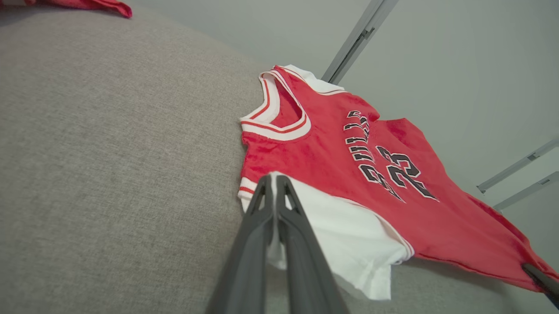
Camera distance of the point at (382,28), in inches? 24.9
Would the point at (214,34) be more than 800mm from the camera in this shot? nope
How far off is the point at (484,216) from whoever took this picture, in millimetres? 309
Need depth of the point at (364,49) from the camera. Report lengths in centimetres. 67.6
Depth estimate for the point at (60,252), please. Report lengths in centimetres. 10.6
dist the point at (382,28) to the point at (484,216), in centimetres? 59.2
